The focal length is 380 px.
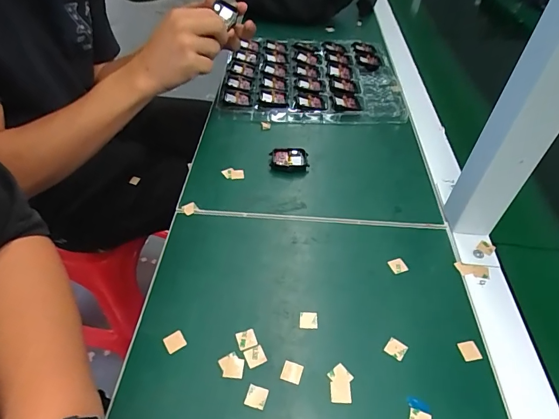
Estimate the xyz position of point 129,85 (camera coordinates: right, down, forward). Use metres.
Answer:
(-0.192, -0.158, 0.485)

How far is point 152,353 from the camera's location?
313mm

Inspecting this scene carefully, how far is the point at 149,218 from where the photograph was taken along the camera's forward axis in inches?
27.05

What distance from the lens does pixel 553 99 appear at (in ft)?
0.930

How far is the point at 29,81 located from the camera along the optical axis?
525mm

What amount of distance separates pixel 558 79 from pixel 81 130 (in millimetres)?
506

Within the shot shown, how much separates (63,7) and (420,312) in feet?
2.182

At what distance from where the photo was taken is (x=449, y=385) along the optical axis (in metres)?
0.300

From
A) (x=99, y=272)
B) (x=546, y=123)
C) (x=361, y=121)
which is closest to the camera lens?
(x=546, y=123)

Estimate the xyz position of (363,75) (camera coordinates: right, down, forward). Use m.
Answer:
(0.142, -0.227, 0.640)

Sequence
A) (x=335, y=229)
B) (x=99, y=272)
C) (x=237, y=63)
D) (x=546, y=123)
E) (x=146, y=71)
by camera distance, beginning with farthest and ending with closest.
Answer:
1. (x=99, y=272)
2. (x=237, y=63)
3. (x=146, y=71)
4. (x=335, y=229)
5. (x=546, y=123)

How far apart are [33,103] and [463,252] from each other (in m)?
0.574

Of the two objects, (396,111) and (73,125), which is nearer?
(73,125)

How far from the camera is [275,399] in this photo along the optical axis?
29.0 cm

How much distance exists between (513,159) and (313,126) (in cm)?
27.6

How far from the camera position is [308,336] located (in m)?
0.327

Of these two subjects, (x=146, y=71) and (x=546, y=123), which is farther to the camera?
(x=146, y=71)

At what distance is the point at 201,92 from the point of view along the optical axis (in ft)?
2.433

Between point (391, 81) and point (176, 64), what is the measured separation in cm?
34.8

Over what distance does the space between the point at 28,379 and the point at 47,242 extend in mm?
132

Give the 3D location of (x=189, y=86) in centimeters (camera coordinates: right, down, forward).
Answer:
(-17.8, -24.2, 74.9)

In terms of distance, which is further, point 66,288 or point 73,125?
point 73,125

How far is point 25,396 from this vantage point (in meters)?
0.240
